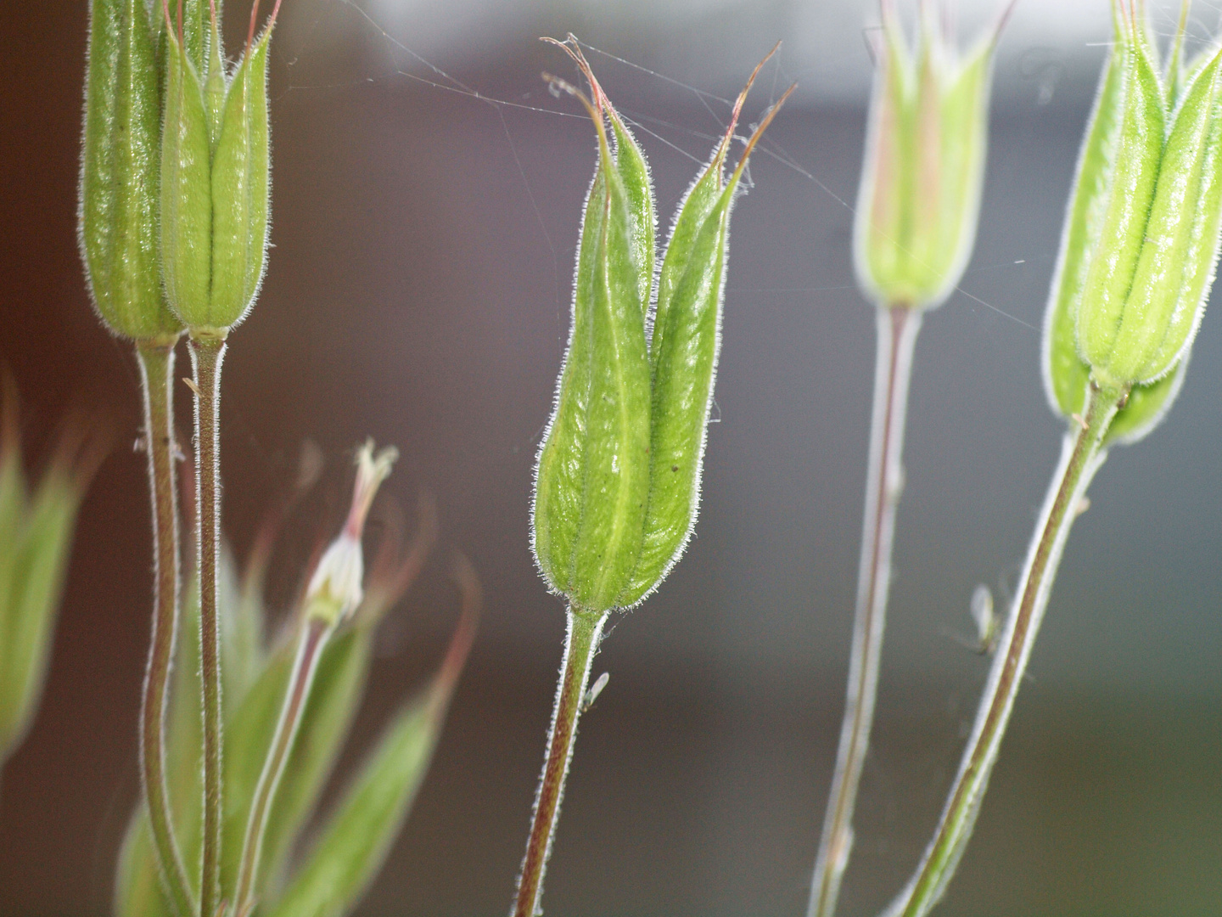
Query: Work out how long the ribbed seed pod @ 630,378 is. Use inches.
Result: It's 1.0 inches long.
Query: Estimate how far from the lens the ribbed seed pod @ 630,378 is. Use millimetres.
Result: Somewhere near 51 millimetres.
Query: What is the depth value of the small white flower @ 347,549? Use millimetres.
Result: Its depth is about 63 millimetres.
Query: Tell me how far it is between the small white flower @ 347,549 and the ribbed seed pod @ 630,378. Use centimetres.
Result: Straight line: 2.1 centimetres.
